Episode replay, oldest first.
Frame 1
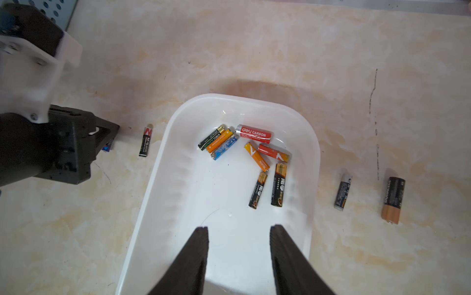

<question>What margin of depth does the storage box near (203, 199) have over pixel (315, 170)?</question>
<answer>~7.1 cm</answer>
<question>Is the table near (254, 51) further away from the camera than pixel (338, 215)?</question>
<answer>yes</answer>
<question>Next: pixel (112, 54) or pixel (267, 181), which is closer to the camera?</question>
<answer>pixel (267, 181)</answer>
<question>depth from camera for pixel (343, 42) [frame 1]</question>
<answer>~25.6 cm</answer>
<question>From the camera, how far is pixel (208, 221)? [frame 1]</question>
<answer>~22.0 cm</answer>
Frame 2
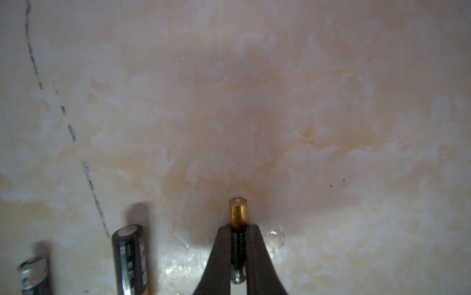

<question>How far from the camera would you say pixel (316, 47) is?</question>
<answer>~9.5 cm</answer>
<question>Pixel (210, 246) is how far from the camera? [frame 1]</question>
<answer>~21.3 cm</answer>
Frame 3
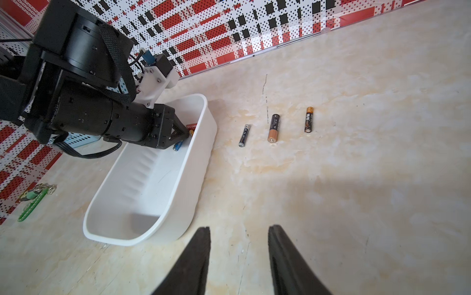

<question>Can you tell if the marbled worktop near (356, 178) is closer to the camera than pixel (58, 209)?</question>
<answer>yes</answer>
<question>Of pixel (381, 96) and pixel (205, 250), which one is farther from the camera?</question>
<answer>pixel (381, 96)</answer>
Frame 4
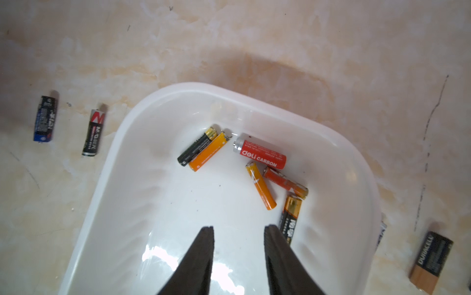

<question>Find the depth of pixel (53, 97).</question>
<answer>~16.6 cm</answer>
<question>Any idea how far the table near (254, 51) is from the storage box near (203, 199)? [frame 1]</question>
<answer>~23.1 cm</answer>
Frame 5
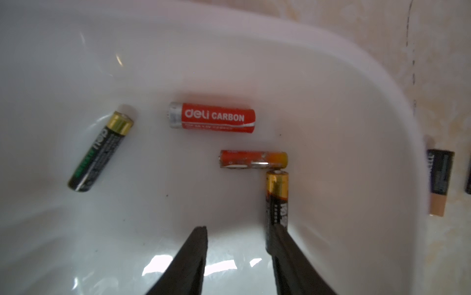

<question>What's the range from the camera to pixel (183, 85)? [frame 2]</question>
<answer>~9.1 cm</answer>
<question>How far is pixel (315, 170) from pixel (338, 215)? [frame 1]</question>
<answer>~9.2 cm</answer>
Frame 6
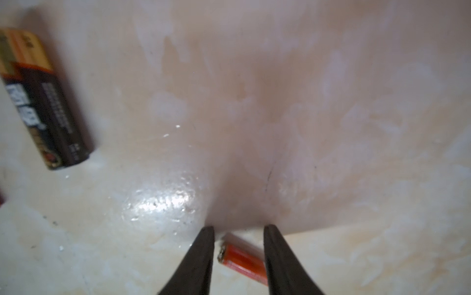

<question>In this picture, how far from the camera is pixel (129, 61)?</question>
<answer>~7.1 cm</answer>
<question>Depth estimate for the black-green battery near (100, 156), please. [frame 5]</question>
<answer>~8.7 cm</answer>
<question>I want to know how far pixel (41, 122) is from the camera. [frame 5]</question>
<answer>~8.9 cm</answer>
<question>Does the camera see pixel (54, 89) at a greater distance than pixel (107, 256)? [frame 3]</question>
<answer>no</answer>
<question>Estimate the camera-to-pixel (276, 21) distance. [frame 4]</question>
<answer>~17.2 cm</answer>
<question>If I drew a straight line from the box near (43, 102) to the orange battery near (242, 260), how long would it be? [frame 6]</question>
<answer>~11.7 cm</answer>
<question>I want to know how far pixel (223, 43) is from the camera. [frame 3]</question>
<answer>~53.0 cm</answer>
